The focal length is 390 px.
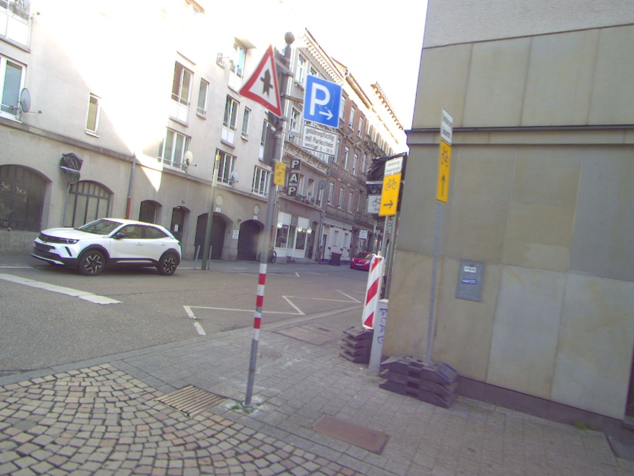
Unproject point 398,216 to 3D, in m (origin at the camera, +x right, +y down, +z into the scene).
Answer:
(1.23, -0.31, 5.92)

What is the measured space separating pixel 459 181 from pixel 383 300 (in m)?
1.79

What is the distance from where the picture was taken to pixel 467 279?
4545mm

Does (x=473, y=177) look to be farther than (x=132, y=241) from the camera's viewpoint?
No

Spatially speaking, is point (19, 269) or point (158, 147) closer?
point (19, 269)

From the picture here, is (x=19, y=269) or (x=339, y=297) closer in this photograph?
(x=19, y=269)

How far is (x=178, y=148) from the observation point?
1690 centimetres

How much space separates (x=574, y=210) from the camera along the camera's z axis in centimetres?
411

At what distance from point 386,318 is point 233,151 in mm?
16526

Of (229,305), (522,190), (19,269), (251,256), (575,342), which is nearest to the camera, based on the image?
(575,342)

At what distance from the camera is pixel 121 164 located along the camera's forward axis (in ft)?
46.7

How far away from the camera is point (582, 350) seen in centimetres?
397

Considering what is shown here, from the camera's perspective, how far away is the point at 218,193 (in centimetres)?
1933

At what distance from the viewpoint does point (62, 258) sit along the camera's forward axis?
31.7 feet

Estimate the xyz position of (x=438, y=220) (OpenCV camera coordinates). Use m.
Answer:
(1.45, -0.20, 4.71)

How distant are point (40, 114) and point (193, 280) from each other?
652 centimetres

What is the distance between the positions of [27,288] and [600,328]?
28.7 ft

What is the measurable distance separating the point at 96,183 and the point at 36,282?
21.4 ft

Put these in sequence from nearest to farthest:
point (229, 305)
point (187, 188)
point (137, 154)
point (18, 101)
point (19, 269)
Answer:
point (229, 305)
point (19, 269)
point (18, 101)
point (137, 154)
point (187, 188)

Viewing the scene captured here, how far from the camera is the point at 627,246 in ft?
12.7

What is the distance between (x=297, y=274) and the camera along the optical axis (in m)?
19.9

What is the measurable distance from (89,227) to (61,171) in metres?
2.55

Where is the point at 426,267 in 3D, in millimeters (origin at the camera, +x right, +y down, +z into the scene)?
(1324, 338, 4724)
